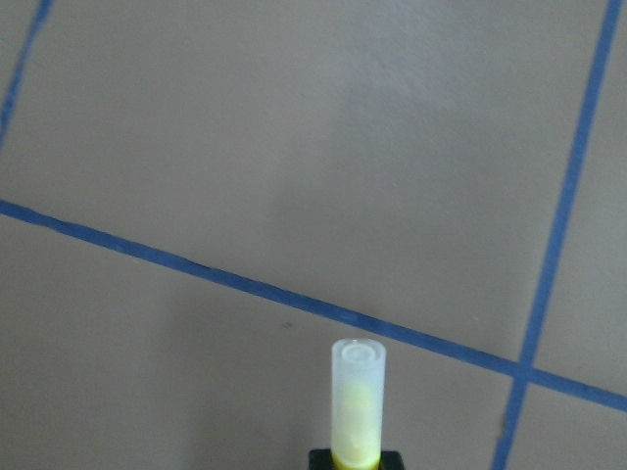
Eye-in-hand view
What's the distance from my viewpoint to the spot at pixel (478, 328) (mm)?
About 317 mm.

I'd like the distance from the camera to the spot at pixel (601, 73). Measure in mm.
Roughly 336 mm.

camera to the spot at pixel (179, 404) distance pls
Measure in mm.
Close to 319 mm.

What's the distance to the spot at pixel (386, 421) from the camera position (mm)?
I'd say 312 mm.

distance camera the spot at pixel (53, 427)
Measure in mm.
Depth: 322 mm.

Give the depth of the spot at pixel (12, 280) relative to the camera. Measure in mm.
I'd say 338 mm.

